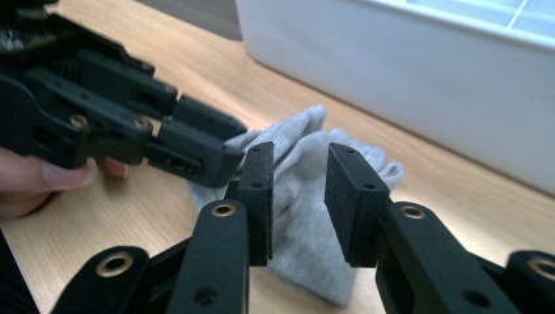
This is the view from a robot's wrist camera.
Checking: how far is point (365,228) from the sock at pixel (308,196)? 0.064 metres
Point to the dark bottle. I can't see the dark bottle here.
